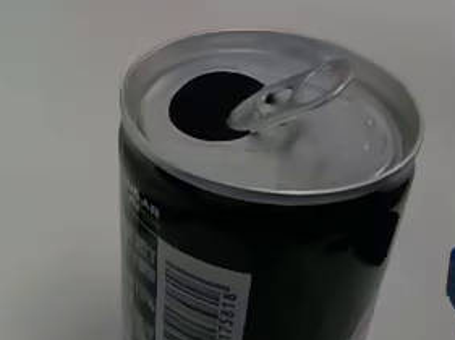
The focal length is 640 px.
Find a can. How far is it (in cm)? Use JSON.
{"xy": [264, 267], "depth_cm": 9.7}
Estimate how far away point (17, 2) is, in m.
0.383
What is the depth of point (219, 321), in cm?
10.5
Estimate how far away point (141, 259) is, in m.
0.109
